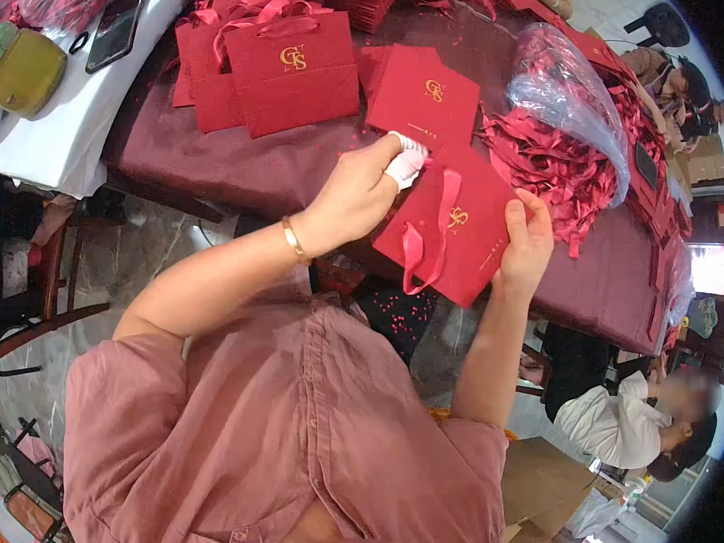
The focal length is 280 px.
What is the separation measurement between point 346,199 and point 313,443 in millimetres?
216

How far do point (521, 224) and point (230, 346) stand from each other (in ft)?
1.130

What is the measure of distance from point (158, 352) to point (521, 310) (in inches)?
14.37

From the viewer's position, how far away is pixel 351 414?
11.02 inches

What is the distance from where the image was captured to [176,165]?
263 millimetres

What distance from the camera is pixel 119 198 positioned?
2.702 ft

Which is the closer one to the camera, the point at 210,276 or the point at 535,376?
the point at 210,276

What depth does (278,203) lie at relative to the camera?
0.991 ft

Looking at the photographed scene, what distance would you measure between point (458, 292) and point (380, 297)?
272mm

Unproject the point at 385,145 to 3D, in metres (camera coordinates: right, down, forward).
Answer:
(0.023, -0.111, 0.232)

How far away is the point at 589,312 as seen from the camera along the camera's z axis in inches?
17.12

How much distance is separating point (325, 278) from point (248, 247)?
379mm

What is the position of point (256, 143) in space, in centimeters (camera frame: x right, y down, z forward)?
(-11.7, -14.7, 28.2)

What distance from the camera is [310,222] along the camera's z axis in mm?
233

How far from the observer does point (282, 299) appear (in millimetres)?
456

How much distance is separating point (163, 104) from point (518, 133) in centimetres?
51.5

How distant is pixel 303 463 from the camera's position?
19.2cm

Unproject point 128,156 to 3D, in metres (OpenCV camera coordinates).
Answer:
(-0.287, -0.146, 0.240)

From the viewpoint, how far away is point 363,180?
0.221 meters
